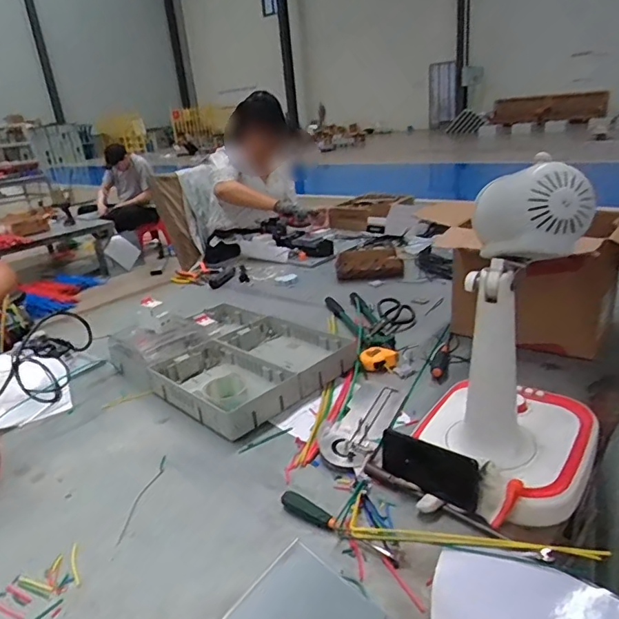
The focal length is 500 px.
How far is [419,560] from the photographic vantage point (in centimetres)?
64.0

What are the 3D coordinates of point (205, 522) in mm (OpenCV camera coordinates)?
(-152, 312, 736)

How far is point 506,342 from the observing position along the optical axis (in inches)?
28.34

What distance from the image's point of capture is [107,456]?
0.88 meters

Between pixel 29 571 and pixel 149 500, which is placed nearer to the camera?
pixel 29 571

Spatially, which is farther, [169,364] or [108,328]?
[108,328]

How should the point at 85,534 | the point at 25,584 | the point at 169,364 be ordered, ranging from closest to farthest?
the point at 25,584 < the point at 85,534 < the point at 169,364

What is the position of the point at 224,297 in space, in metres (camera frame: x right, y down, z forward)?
(-0.286, -0.041, 1.687)

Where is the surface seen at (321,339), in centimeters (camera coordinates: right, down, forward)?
(2.8, 7.0, 116.9)

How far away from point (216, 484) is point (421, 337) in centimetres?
60.6

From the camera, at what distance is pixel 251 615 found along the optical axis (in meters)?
0.50

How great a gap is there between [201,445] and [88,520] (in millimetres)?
211

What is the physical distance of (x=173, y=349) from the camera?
116.2cm

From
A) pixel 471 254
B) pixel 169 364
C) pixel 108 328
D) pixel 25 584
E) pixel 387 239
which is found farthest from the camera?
pixel 387 239

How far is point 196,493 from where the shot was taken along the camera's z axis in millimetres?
787

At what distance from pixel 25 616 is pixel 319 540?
1.233ft

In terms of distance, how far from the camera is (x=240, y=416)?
0.91 metres

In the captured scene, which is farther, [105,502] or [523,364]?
[523,364]

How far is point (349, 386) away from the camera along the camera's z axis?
1.06m

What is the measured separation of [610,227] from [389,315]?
54.2 cm

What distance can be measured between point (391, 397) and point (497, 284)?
0.37m

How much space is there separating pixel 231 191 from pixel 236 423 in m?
1.31

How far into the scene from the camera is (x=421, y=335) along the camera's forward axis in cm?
120.8
